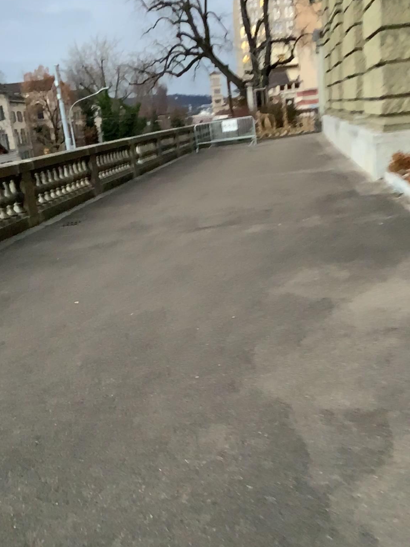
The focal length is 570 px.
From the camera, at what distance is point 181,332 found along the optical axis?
3.81m

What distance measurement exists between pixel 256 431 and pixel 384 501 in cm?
67

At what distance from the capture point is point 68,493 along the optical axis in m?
2.34

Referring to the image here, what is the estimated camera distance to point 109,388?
124 inches

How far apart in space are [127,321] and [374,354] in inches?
70.7

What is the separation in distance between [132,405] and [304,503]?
1.13 m

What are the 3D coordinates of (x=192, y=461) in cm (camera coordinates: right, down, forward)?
(-5, 79, 243)

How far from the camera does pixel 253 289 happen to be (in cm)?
441

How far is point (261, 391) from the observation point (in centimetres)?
292

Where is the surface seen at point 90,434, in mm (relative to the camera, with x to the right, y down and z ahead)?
(-544, 762, 2733)

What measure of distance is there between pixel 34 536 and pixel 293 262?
128 inches

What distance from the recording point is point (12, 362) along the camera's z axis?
3.74m

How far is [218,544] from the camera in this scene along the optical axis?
1.99 meters

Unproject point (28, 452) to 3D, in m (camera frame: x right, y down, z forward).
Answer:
(-0.81, 0.82, 2.66)

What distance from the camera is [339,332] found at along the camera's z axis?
346 centimetres

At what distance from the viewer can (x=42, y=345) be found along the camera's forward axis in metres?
3.92

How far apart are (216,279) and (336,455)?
8.52 ft
